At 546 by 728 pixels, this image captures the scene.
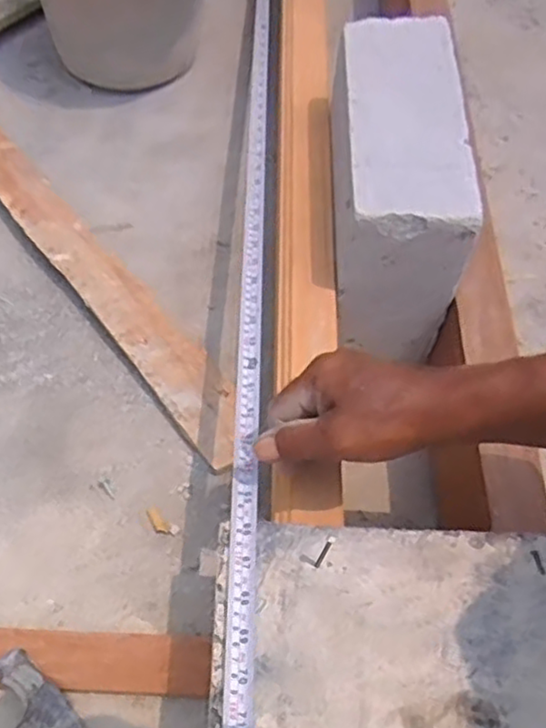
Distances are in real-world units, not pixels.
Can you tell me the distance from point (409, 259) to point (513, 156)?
17.91 inches

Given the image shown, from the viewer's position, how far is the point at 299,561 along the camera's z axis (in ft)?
1.434

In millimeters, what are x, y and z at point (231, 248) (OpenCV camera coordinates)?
(-51, -124, 838)

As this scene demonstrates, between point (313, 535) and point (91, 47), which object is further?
point (91, 47)

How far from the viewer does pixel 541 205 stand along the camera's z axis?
92.5 centimetres

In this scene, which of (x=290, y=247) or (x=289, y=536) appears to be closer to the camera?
(x=289, y=536)

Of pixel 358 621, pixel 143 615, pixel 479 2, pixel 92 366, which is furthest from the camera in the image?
pixel 479 2

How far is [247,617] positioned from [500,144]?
781 mm

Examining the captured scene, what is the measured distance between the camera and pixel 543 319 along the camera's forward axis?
792 mm

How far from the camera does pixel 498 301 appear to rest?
61.7cm

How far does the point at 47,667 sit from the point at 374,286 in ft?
1.360

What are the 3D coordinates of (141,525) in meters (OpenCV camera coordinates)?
(-0.118, 0.145, 0.593)

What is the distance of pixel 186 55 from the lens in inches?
40.48

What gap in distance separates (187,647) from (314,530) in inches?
6.04

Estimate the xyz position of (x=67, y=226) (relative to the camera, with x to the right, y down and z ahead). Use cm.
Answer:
(-22.8, -14.3, 79.6)

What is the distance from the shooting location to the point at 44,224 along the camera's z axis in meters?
0.797

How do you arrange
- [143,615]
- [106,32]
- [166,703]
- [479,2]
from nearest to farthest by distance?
[166,703]
[143,615]
[106,32]
[479,2]

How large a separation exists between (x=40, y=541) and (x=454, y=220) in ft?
1.403

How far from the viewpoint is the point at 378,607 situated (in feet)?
1.380

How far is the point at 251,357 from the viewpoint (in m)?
0.563

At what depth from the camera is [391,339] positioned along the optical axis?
67.2cm

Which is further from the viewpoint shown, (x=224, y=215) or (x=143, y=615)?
(x=224, y=215)

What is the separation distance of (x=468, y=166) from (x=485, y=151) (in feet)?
1.347
